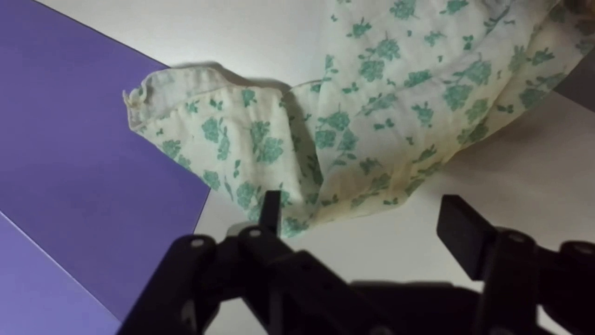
[request] How far away from the viewer does the cloth @ (381, 126) sit (cm)?
[reply] Approximately 17.9 cm.
[request] dist the cloth @ (381, 126) to pixel (336, 120) (cm)?
[reply] Approximately 2.8 cm.
[request] Looking at this photo, what's the depth of pixel (547, 57) (cm)?
[reply] Approximately 19.9 cm.
[request] how far away is pixel (143, 46) from the camera in this shot
(in cm)
[reply] Approximately 21.8 cm.
[request] What's the depth of pixel (210, 136) in this frame (cm)?
[reply] Approximately 19.6 cm.
[request] Check whether the distance from the camera to pixel (336, 120) is below 30 cm. (Y/N)
[reply] Y.
[request] how far away is pixel (121, 195) from the camera in this shot
(in cm)
[reply] Approximately 25.6 cm.
[request] Which has more distance from the camera: pixel (293, 280) or pixel (510, 92)?
[reply] Pixel (510, 92).
